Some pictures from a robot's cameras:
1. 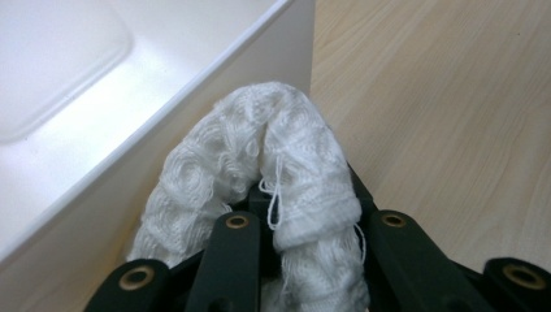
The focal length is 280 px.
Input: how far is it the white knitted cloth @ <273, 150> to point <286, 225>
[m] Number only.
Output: 0.021
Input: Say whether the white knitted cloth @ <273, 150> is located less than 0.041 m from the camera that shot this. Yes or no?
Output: No
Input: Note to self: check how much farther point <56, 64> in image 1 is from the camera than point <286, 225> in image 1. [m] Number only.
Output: 0.192
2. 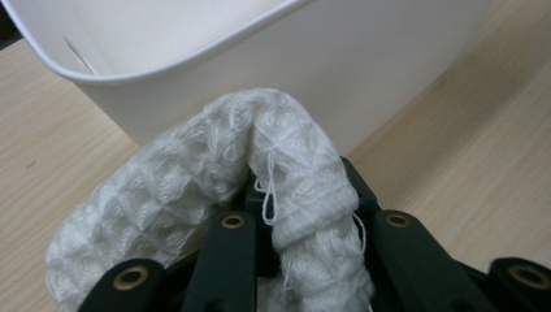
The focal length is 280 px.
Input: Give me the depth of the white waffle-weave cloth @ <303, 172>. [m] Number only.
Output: 0.074
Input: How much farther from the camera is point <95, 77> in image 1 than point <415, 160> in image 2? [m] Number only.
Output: 0.076
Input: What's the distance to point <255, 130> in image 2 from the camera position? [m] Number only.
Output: 0.081
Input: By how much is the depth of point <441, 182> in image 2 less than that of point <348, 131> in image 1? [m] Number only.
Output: 0.031
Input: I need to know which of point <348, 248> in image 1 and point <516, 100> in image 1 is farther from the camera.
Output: point <516, 100> in image 1
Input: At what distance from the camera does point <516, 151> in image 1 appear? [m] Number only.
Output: 0.210
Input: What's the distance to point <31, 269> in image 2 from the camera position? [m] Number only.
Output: 0.209
